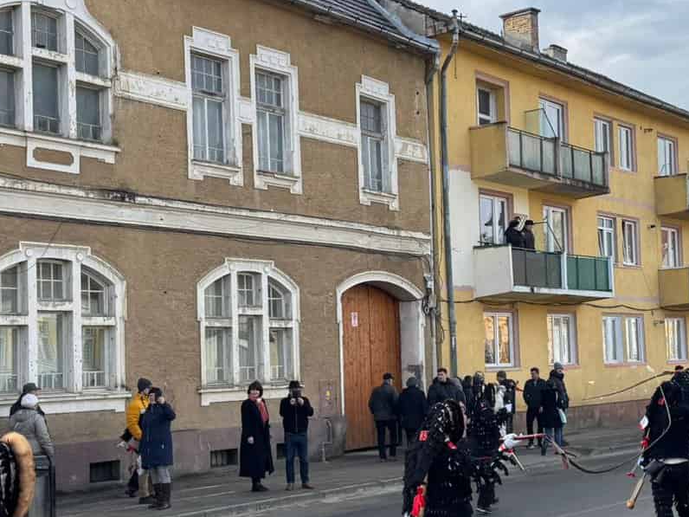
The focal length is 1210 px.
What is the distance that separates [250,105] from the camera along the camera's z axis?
73.9 feet

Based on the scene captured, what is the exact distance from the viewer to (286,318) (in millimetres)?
22812

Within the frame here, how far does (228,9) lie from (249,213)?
12.4 feet

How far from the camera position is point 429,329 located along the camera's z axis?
26.6m

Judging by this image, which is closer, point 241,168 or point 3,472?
point 3,472

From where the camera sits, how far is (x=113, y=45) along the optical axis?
2012 centimetres

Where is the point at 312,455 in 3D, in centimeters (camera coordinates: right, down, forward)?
(-61, 375, 2299)

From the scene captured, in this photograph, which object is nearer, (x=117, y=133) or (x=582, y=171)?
(x=117, y=133)

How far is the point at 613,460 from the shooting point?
23497 millimetres

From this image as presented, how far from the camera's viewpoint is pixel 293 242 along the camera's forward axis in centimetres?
2308

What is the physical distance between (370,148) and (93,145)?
790 centimetres

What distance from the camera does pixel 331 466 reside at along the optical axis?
865 inches

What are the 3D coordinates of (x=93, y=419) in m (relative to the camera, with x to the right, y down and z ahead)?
(-3.88, 2.50, 18.88)

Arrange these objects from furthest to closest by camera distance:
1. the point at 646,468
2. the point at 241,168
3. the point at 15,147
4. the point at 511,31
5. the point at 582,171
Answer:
the point at 511,31, the point at 582,171, the point at 241,168, the point at 15,147, the point at 646,468

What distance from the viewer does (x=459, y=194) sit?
28979 mm

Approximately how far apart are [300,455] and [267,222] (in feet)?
17.7

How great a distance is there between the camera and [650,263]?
3696cm

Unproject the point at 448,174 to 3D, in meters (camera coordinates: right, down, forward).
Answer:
(2.48, -1.98, 28.56)

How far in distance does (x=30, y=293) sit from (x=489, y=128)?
1418 cm

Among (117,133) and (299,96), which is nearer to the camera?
(117,133)

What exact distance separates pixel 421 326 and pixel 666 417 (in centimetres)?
1517

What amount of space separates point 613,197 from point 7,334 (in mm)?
21941

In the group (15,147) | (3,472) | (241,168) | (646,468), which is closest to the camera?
(3,472)
